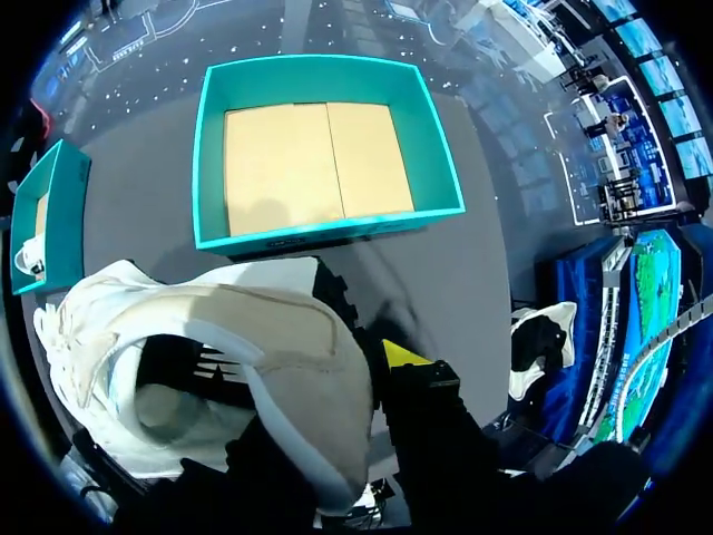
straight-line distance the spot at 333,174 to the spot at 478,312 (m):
0.44
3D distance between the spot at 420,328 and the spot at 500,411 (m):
0.47
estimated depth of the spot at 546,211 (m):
1.74
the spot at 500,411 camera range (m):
0.53
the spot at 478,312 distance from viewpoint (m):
0.50
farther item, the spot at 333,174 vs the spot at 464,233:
spot at 464,233
